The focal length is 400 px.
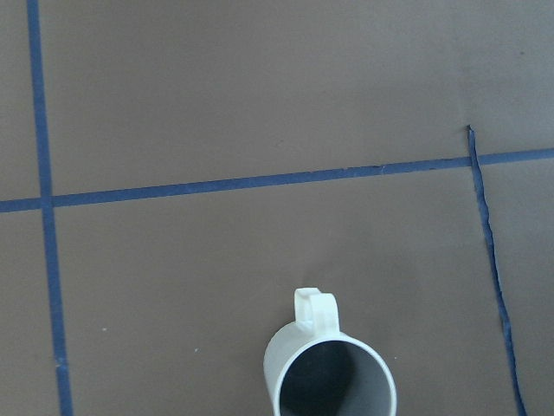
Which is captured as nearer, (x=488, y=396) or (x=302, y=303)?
(x=302, y=303)

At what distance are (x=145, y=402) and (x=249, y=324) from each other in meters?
0.106

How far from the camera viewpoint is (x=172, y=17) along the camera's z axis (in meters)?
0.376

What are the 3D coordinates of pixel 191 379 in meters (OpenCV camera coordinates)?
(-0.073, 0.144, 0.343)

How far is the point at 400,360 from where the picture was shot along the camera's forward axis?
1.205 ft

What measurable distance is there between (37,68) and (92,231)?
0.504 feet

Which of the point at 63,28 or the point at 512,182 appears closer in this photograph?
the point at 63,28

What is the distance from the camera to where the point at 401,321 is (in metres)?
0.372

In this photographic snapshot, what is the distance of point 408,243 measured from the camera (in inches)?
15.01

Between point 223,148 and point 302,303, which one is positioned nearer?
point 302,303

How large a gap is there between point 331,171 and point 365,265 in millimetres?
94

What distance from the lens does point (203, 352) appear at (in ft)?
1.137

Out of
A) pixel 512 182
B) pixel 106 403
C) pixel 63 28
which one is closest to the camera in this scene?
pixel 106 403

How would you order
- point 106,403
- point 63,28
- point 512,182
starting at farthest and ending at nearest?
point 512,182 > point 63,28 > point 106,403

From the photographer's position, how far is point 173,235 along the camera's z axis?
0.355 m

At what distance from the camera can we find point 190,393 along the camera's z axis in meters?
0.342

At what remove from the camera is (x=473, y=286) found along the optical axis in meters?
0.384

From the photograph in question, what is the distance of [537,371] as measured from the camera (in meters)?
0.382

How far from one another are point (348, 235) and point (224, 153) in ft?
0.449

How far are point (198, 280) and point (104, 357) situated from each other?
9.9 centimetres

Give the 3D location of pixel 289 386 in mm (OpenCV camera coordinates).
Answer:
(11, 154, 351)

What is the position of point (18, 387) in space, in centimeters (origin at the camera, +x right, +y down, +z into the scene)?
(-21.1, 14.4, 32.5)

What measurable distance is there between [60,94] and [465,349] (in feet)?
1.431
